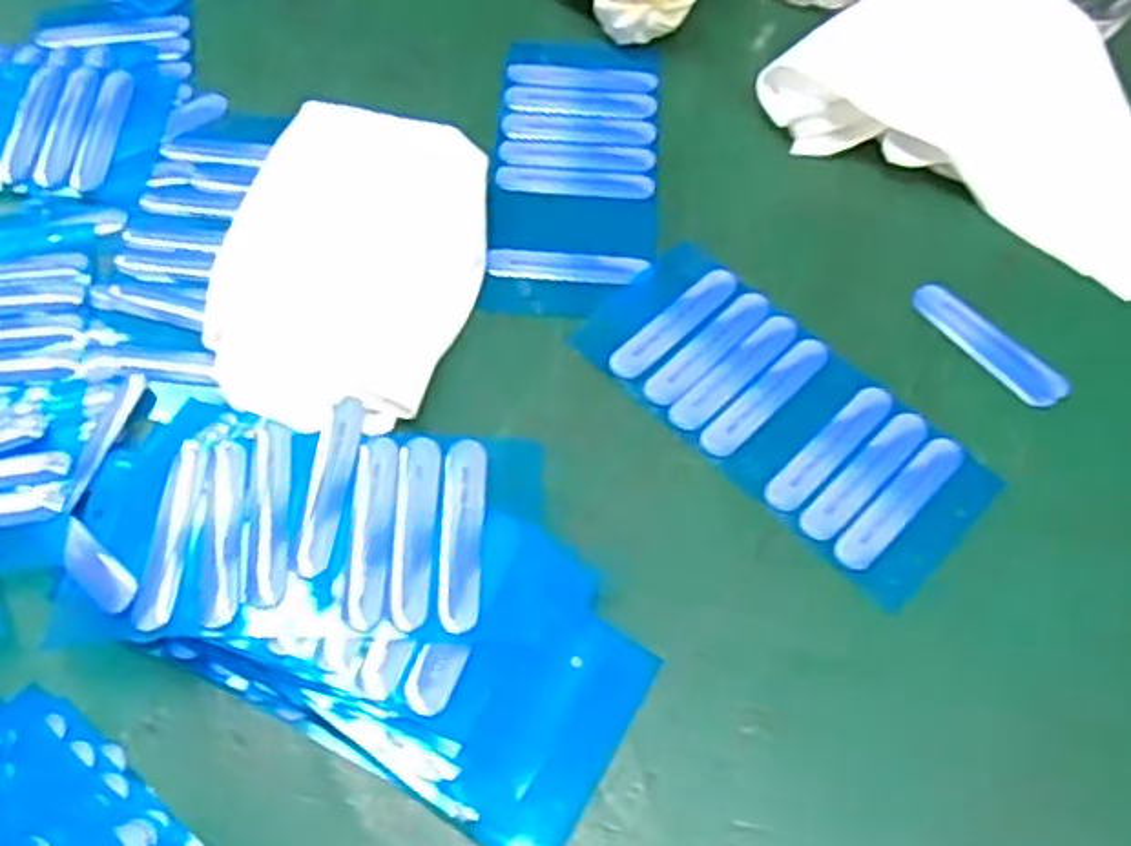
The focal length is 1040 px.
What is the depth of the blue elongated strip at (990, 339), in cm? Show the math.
Edge pixels: (913, 292), (1060, 401)
Physical size: about 5.5 cm
Size in pixels = sqrt((1060 - 913)^2 + (401 - 292)^2) = 183 px
Depth = focal length * physical size / size in pixels = 1040 * 5.5 / 183 = 31.3 cm
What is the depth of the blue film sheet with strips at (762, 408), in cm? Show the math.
Edge pixels: (629, 283), (950, 551)
Physical size: about 12.1 cm
Size in pixels = sqrt((950 - 629)^2 + (551 - 283)^2) = 418 px
Depth = focal length * physical size / size in pixels = 1040 * 12.1 / 418 = 30.1 cm
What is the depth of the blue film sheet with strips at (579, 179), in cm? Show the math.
Edge pixels: (589, 43), (565, 317)
Physical size: about 9.1 cm
Size in pixels = sqrt((589 - 565)^2 + (317 - 43)^2) = 275 px
Depth = focal length * physical size / size in pixels = 1040 * 9.1 / 275 = 34.4 cm
